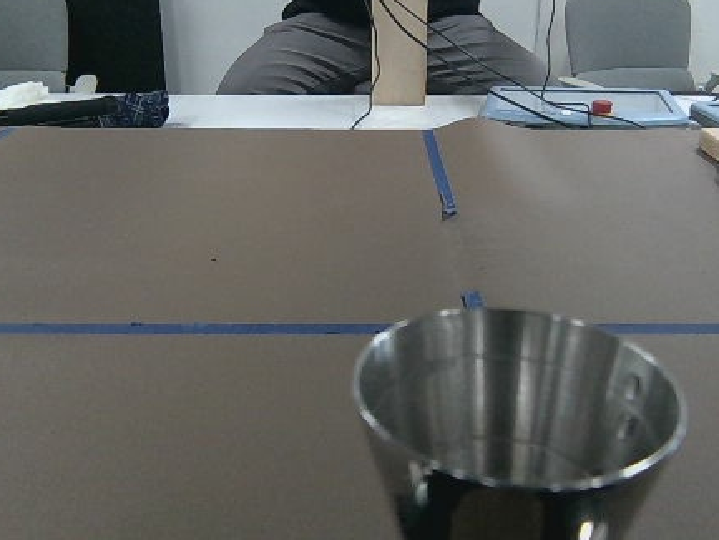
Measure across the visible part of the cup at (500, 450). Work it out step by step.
Physical size: about 4.2 cm
Endpoints: (371, 450), (674, 450)
Size in pixels = 674 - 371 = 303 px
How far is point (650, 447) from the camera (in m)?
0.115
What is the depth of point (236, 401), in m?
0.314
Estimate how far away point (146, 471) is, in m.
0.273
